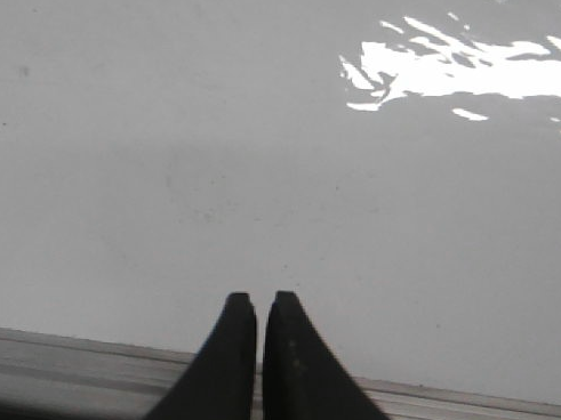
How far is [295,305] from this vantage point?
0.108 m

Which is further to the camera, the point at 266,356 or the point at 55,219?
the point at 55,219

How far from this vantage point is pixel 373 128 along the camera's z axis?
181 millimetres

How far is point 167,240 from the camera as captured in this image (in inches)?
7.09

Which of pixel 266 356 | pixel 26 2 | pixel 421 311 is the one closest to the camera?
pixel 266 356

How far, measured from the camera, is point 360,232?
0.176 m

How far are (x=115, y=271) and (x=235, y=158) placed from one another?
5.2 cm

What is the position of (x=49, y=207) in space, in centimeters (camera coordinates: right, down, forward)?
(-7.6, -0.1, 18.4)

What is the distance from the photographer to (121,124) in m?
0.186

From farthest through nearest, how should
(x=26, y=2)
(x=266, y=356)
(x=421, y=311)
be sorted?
(x=26, y=2) > (x=421, y=311) > (x=266, y=356)

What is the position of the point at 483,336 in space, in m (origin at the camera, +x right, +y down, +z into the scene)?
(0.059, 0.036, 0.169)

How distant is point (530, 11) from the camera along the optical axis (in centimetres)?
18.2

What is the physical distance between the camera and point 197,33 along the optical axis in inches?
7.45

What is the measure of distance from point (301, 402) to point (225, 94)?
0.128 meters

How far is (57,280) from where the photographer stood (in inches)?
7.08

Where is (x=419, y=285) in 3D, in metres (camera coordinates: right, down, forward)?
(0.042, 0.023, 0.173)

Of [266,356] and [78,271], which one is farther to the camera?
[78,271]

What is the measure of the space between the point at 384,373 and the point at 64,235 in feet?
0.355

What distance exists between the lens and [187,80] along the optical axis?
0.614ft

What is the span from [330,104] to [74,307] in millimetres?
104

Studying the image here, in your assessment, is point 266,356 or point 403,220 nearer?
point 266,356

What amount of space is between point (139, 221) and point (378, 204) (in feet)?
0.250

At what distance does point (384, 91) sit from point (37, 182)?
0.387ft
